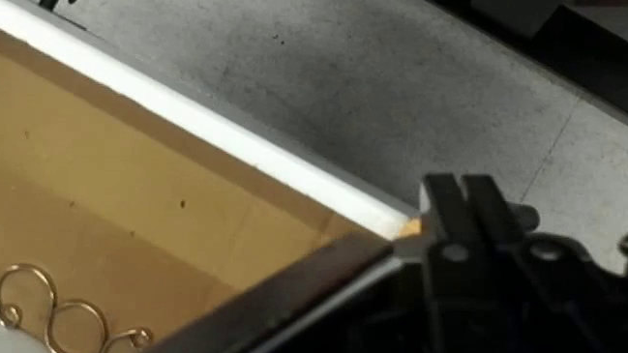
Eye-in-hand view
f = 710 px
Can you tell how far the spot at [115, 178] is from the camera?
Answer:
39.3 cm
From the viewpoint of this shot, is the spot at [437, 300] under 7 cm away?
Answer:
no
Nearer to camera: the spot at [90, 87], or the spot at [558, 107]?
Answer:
the spot at [90, 87]
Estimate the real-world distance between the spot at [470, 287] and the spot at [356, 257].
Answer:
2.0 cm
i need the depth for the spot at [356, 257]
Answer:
12.2 cm
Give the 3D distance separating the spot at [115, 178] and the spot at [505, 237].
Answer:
29.6 cm
